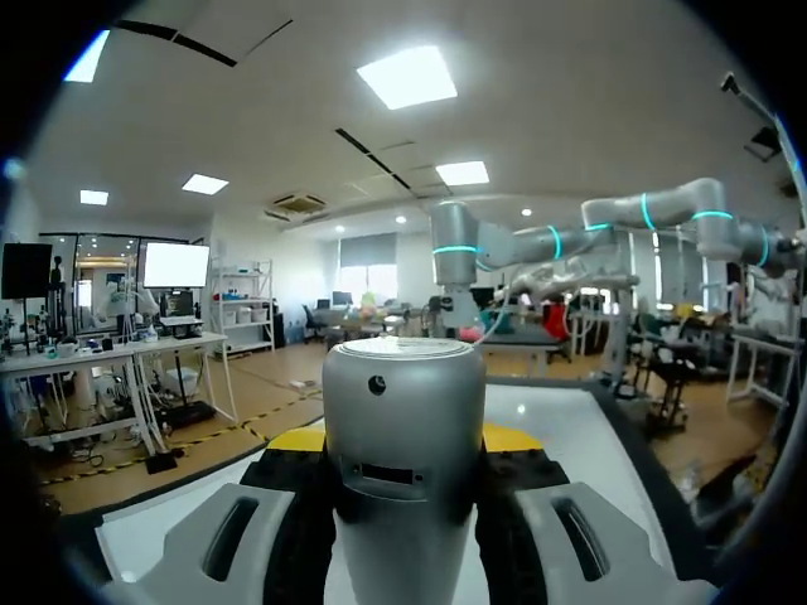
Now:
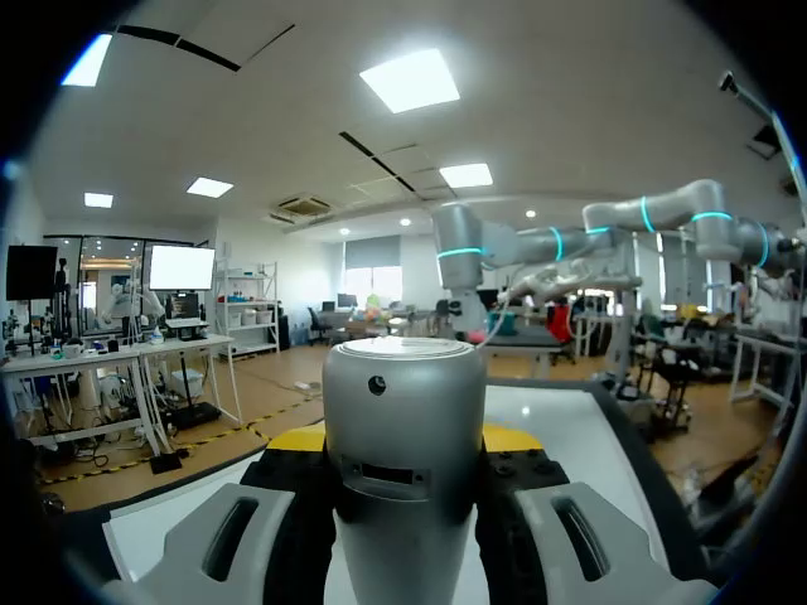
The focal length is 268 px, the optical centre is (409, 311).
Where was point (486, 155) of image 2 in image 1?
[482, 153]
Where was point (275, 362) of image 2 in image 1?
[270, 360]
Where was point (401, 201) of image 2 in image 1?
[397, 198]
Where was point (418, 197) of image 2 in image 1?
[413, 194]
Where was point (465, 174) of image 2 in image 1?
[462, 172]
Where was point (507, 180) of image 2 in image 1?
[503, 178]
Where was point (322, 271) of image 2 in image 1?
[317, 269]
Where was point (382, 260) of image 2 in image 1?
[377, 258]
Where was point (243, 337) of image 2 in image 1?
[238, 335]
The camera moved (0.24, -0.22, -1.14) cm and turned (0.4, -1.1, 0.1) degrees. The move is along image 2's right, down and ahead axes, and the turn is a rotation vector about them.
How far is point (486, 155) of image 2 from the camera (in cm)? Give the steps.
In image 1: (482, 153)
Lens distortion: too large to triangulate
Depth ≈ 257.7 cm
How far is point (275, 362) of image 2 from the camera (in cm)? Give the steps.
In image 1: (270, 360)
Lens distortion: too large to triangulate
Depth ≈ 390.3 cm
